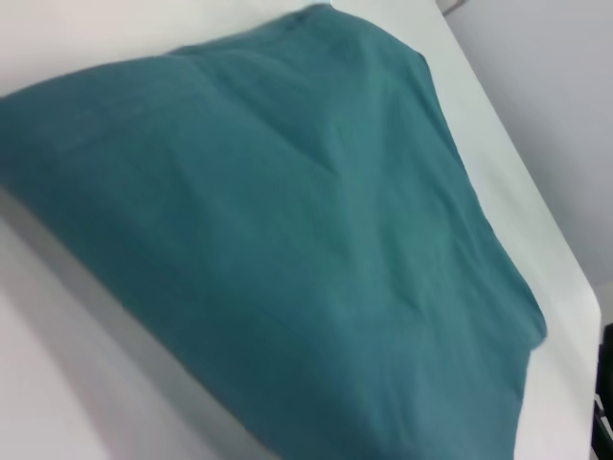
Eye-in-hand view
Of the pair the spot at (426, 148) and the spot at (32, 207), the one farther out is the spot at (426, 148).
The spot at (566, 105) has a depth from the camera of 0.699 metres.
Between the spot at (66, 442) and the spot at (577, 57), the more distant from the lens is the spot at (577, 57).
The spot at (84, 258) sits 0.174 metres from the camera.
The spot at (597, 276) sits 0.744 metres from the camera.
